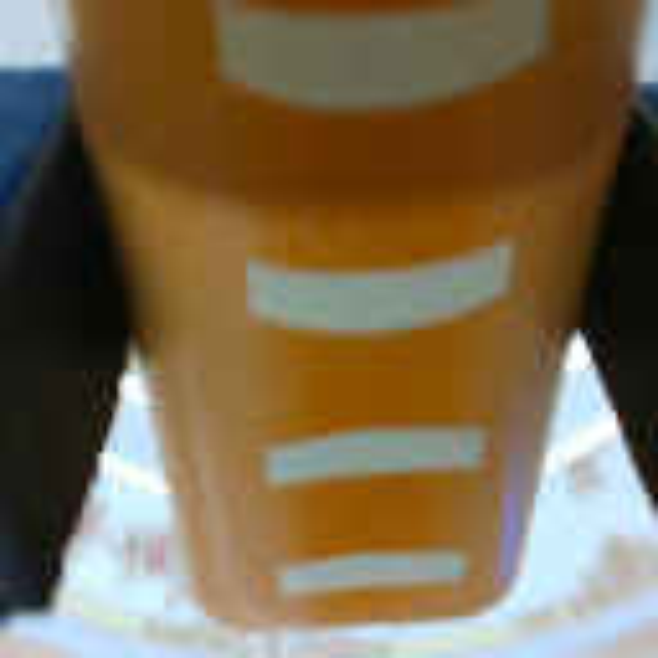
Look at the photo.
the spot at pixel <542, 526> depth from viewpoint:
0.159 m
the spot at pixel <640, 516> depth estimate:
0.155 m
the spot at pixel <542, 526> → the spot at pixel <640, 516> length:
0.023 m
